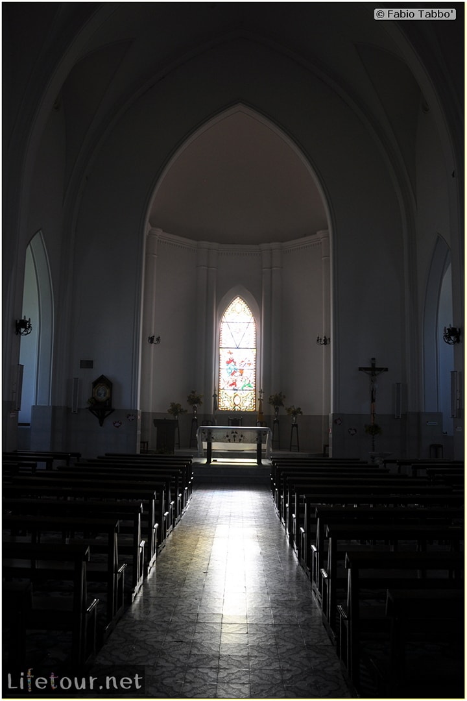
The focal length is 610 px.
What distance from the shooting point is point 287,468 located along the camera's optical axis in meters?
9.50

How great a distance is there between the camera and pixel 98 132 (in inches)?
623

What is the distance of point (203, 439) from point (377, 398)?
5.04 m

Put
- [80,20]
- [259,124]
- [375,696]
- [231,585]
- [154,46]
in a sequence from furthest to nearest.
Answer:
[259,124] > [154,46] > [80,20] > [231,585] > [375,696]

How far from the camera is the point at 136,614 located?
4.64 meters

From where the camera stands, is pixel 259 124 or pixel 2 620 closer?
pixel 2 620

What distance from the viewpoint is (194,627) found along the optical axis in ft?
14.3

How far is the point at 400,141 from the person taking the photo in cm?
1551

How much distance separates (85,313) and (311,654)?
43.1 feet

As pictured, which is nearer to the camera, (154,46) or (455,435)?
(455,435)

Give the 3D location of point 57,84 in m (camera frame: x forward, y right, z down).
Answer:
(11.80, -3.40, -5.14)

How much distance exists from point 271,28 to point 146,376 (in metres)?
11.0

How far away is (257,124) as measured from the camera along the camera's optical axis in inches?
781

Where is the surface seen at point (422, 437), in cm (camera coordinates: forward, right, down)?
(1504, 465, 215)

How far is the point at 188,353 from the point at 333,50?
37.3ft

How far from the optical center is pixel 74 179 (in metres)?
15.7

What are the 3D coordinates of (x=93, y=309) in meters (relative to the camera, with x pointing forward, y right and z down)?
(15.97, -3.67, -1.08)

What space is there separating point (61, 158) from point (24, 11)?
442cm

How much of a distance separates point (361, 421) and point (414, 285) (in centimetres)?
374

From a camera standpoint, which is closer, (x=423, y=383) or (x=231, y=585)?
(x=231, y=585)

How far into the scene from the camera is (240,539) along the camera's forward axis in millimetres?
7711

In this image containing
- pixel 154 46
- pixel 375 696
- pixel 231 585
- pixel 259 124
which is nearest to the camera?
pixel 375 696

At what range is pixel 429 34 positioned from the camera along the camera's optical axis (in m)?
11.3
